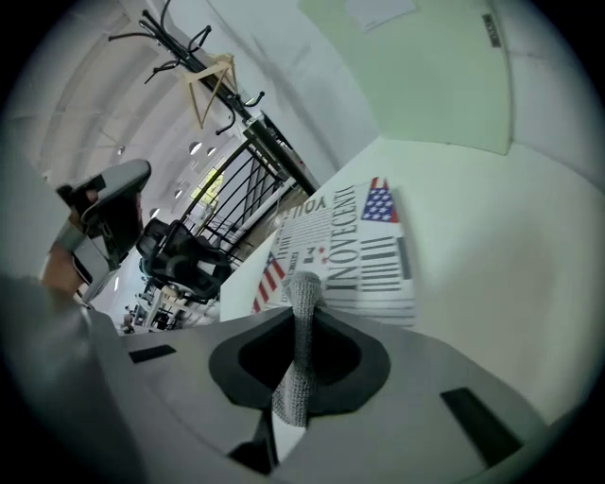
Between point (251, 246) and point (305, 130), how far is it? (Unit: cm)
~180cm
Range to point (309, 145)? (Unit: cm)
~75cm
How far is point (251, 246) from where the picture was taken? (Unit: cm)
~211cm
What's the range from the camera to point (388, 276)? (Unit: cm)
~10cm
Please tell me the depth of point (342, 268) as seen from the camera. (Unit: cm)
~12cm
Is point (289, 198) in front of point (229, 206), as seen from the camera? Answer yes or no.
Yes
Please tell me the depth of point (305, 130) as seen from the camera. (Unit: cm)
~64cm
how far apart point (388, 276) and point (309, 145)
(Unit: cm)
~87cm
